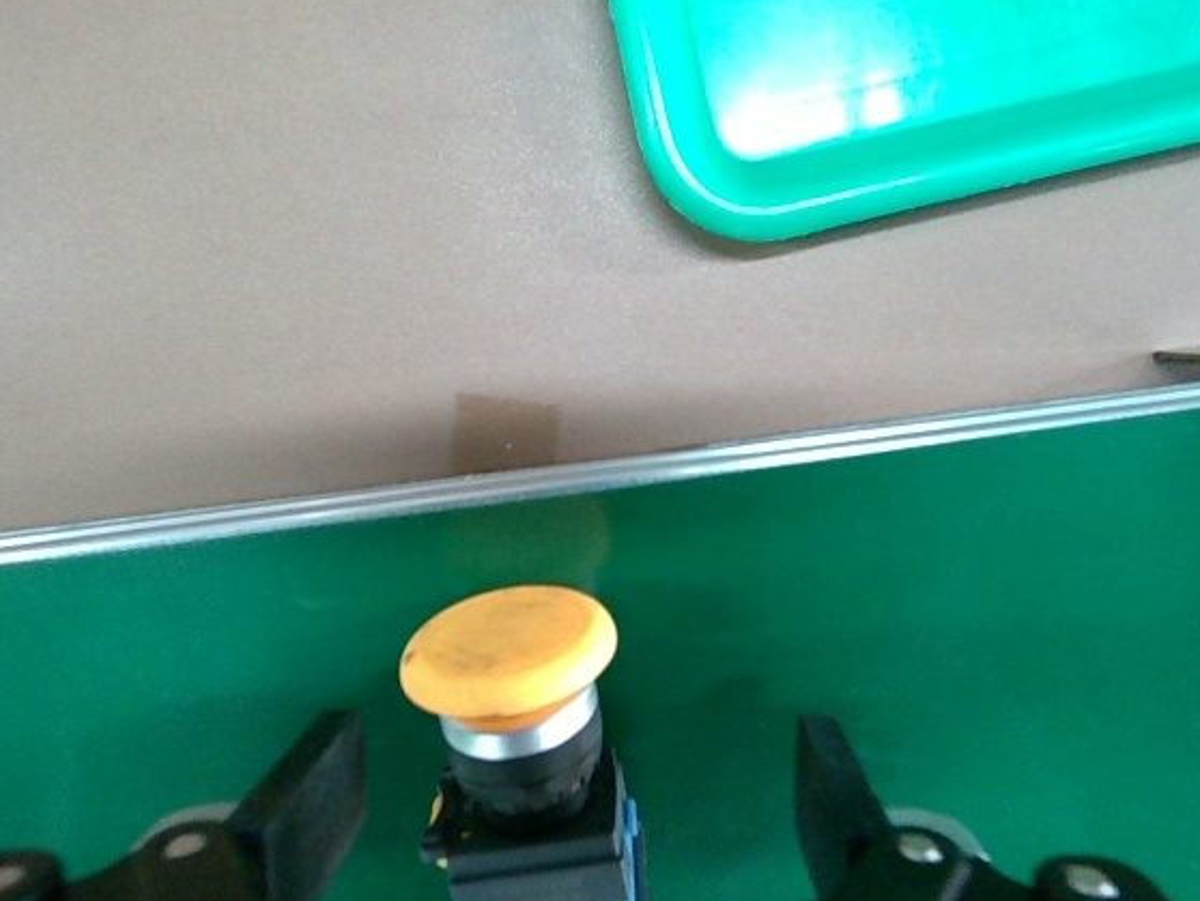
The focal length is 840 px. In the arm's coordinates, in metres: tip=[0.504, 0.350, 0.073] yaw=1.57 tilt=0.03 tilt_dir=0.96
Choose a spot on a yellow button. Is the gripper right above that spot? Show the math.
Yellow button: pixel (504, 654)
Going straight down, the gripper lands at: (587, 745)
Gap right in the image ≈ -0.013 m
Gap up in the image ≈ 0.026 m
Image right, in the arm's axes = (cos(yaw), sin(yaw)) = (cos(1.57), sin(1.57)) = (0.001, 1.000)
Image up, in the arm's axes = (-sin(yaw), cos(yaw)) = (-1.000, 0.001)
Move = gap right * image right + gap up * image up = -0.013 * (0.001, 1.000) + 0.026 * (-1.000, 0.001) = (-0.026, -0.013) m
Target = tip + move = (0.504, 0.350) + (-0.026, -0.013) = (0.478, 0.337) m
Length of the move = sqrt((-0.026)^2 + (-0.013)^2) = 0.029 m
Lined up (within 0.02 m)? 0.029 >= 0.02, so no
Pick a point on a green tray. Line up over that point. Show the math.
Green tray: pixel (831, 74)
Going straight down, the gripper lands at: (587, 745)
Gap right in the image ≈ 0.066 m
Gap up in the image ≈ 0.148 m
Image right, in the arm's axes = (cos(yaw), sin(yaw)) = (cos(1.57), sin(1.57)) = (0.001, 1.000)
Image up, in the arm's axes = (-sin(yaw), cos(yaw)) = (-1.000, 0.001)
Move = gap right * image right + gap up * image up = 0.066 * (0.001, 1.000) + 0.148 * (-1.000, 0.001) = (-0.148, 0.066) m
Target = tip + move = (0.504, 0.350) + (-0.148, 0.066) = (0.356, 0.416) m
Length of the move = sqrt((-0.148)^2 + 0.066^2) = 0.162 m
Lined up already (within 0.02 m)? 0.162 >= 0.02, so no
